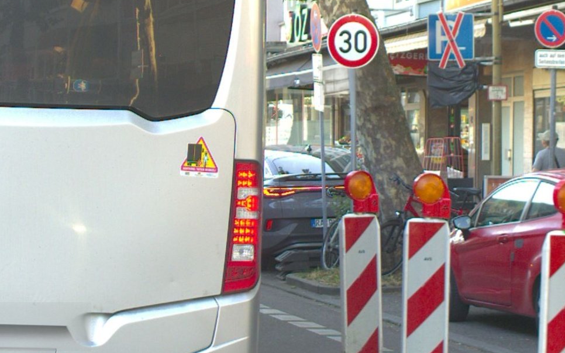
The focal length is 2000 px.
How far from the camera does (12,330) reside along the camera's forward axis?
9.69 metres

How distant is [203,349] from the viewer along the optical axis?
9874mm

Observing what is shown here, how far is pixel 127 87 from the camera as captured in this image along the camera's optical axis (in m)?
9.78

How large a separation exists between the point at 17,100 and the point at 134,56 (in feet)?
2.02

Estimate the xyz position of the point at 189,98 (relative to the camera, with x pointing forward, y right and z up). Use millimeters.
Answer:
(9849, -459, 381)

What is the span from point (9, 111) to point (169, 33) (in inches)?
34.3

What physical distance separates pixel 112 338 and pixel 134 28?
1513 millimetres

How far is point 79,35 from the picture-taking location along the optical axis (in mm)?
9721

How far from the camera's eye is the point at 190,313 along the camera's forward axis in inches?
389

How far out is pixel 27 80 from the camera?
31.9 ft

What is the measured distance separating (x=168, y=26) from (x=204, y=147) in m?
0.62

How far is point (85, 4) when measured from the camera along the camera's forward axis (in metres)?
9.74

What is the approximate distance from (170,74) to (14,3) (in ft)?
2.73

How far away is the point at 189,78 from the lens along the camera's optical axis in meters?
9.83

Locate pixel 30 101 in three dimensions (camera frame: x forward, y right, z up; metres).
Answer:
(9.69, -1.22, 0.36)

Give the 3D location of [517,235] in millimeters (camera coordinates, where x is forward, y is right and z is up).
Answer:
(17522, 2042, -508)

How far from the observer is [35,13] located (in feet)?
31.9

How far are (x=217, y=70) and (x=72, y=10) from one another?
2.52ft
